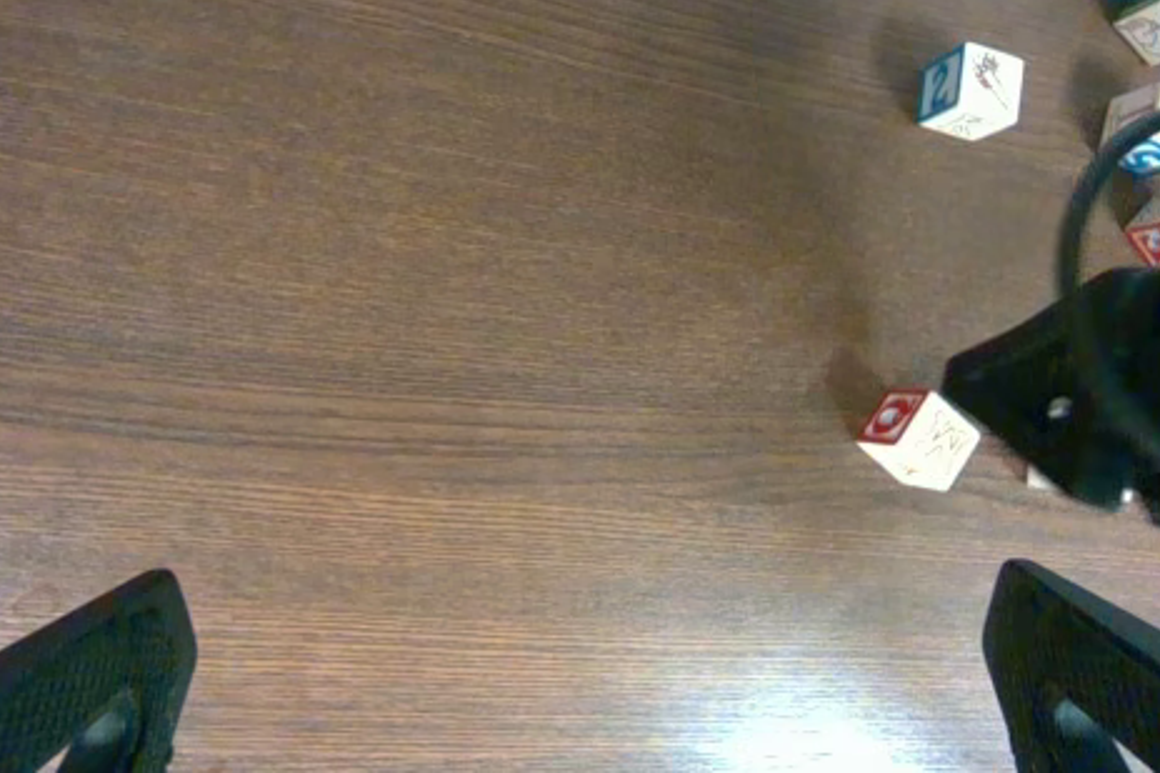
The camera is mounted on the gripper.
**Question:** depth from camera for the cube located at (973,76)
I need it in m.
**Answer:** 0.348 meters.

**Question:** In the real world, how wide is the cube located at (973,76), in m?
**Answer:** 0.040 meters.

